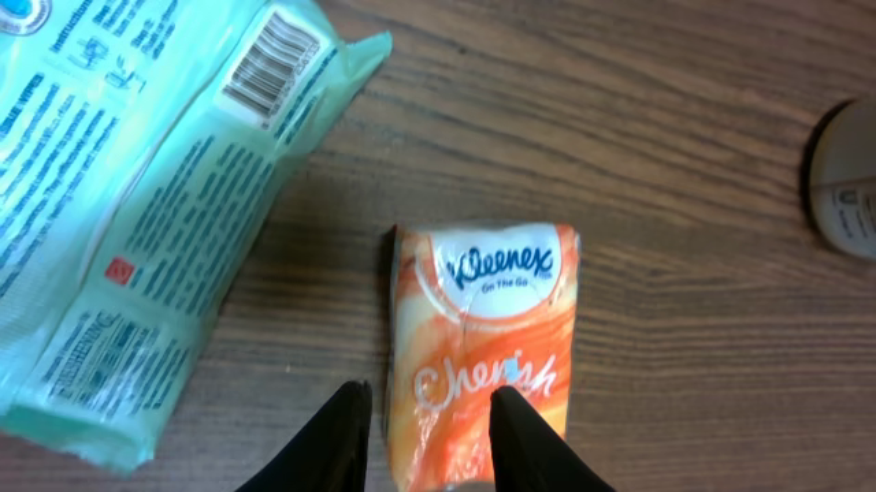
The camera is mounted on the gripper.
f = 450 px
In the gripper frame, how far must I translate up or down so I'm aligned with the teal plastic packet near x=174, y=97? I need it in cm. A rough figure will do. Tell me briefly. Go 6 centimeters up.
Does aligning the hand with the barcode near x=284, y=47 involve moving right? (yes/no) no
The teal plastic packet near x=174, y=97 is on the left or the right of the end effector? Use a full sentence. The lateral correction needed for the teal plastic packet near x=174, y=97 is to the left.
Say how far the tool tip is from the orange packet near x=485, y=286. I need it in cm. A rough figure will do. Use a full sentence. The separation between the fingertips and the orange packet near x=485, y=286 measures 4 centimeters.
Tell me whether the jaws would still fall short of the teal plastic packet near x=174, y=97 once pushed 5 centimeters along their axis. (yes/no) no
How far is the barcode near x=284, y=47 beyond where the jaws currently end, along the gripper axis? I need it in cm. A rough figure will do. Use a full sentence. Along where the gripper points, the separation between its tips and the barcode near x=284, y=47 is 4 centimeters.
